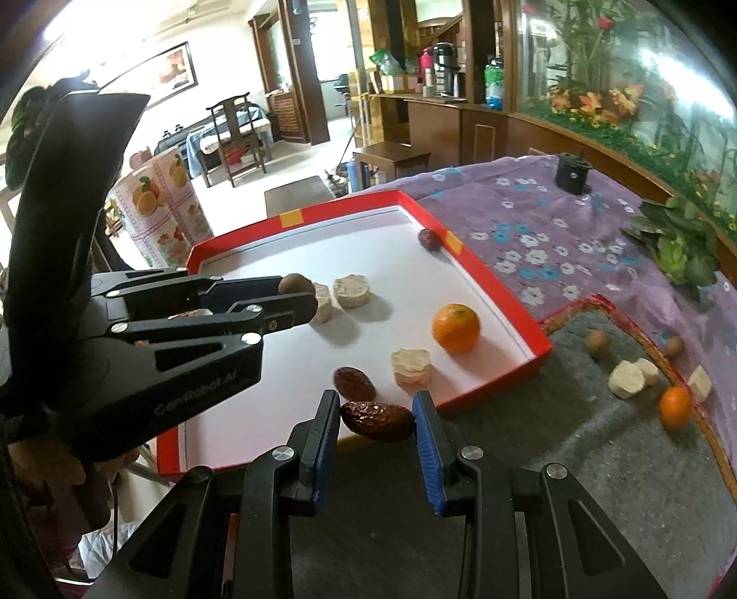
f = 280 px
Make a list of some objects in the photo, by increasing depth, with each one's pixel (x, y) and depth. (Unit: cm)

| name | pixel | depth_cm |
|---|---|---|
| beige food chunk | [409, 366] | 17.5 |
| beige food chunk | [351, 290] | 22.1 |
| red white tray | [413, 266] | 26.0 |
| black plastic container | [571, 177] | 34.9 |
| wooden stool | [389, 156] | 124.7 |
| wooden chair | [232, 143] | 218.7 |

